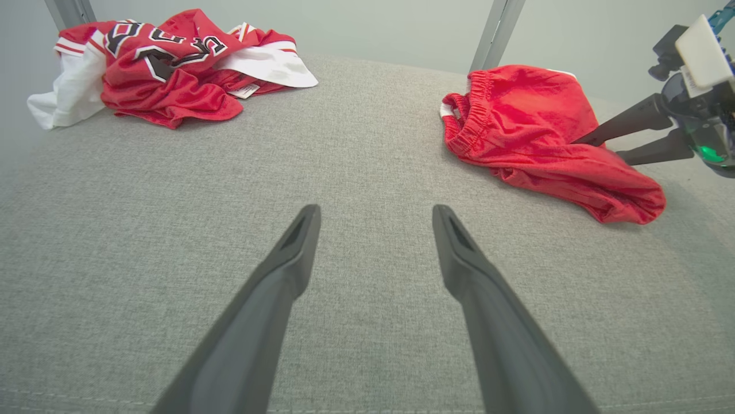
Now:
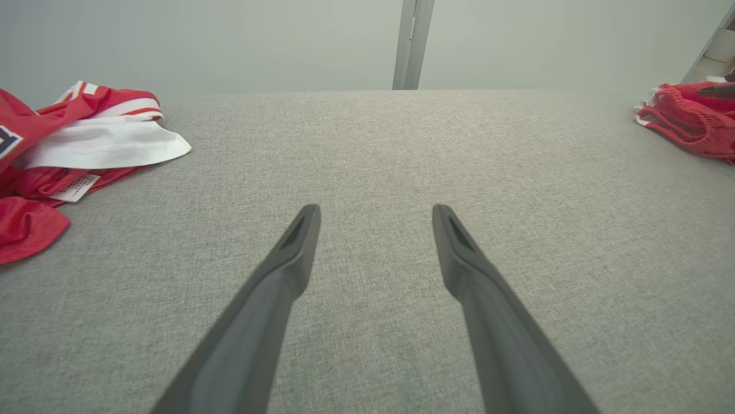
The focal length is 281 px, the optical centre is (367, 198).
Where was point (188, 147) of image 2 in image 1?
[316, 82]
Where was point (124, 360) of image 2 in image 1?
[284, 181]
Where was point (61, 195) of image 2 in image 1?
[236, 92]
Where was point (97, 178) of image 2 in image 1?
[258, 87]
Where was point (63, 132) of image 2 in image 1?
[245, 51]
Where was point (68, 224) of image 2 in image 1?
[242, 109]
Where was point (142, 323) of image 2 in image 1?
[294, 167]
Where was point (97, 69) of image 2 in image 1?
[226, 23]
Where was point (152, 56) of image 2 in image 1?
[271, 19]
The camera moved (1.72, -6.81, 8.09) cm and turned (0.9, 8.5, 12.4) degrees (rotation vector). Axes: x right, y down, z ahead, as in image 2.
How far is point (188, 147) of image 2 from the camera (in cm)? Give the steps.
In image 1: (316, 82)
Lens distortion: small
Without the rotation = (316, 82) rotated by (-0.9, -8.5, -12.4) degrees = (247, 101)
Disparity in x = 247 - 188 = 59 px
Pixels from centre = 247 - 367 = -120 px
Depth = (focal length * move right - pixels from centre * move ahead) / disparity = (281 * 1.72 - (-120) * 8.09) / 59 = (483.32 - (-970.8)) / 59 = 1454.12 / 59 = 24.6 cm
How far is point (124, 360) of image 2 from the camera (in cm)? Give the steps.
In image 1: (284, 181)
Lens distortion: too large to triangulate
Depth by eye: about 12.5 cm
